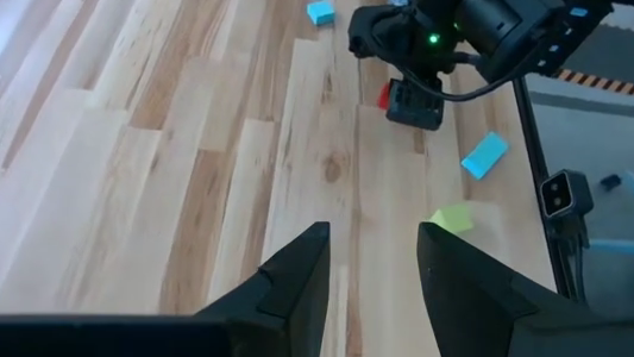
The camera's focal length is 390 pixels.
Input: How far away along the pointing direction is the yellow-green block at (452,218) from the gripper fingertips? Measure in centimeters. Just the number.
Output: 26.5
Input: How far would my fingertips travel in a straight line to get to the teal block at (481,160)? Measure in centimeters. Just the number.
Output: 38.9
Input: Could you work out how far sideways the hand has to go to line up with the yellow-green block at (452,218)? Measure in centimeters. Just the number. Positive means right.
Output: +10.0
